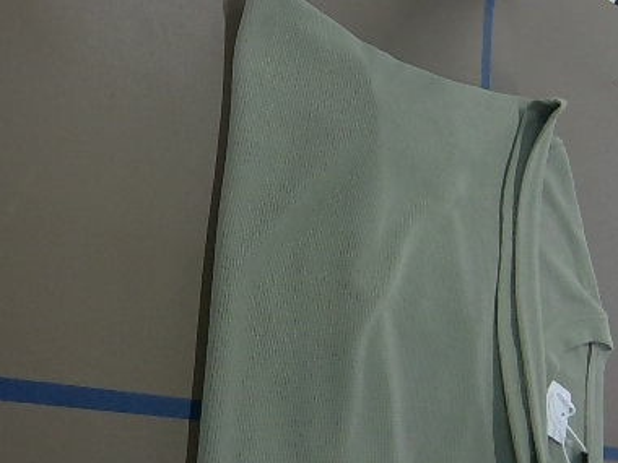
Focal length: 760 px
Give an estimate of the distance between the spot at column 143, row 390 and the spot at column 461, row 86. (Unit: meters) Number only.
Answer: 0.325
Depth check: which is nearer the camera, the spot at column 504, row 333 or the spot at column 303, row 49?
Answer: spot at column 303, row 49
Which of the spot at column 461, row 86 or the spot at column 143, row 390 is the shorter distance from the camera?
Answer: spot at column 143, row 390
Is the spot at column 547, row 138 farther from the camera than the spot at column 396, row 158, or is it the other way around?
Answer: spot at column 547, row 138
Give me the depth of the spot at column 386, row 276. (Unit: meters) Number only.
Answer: 0.487
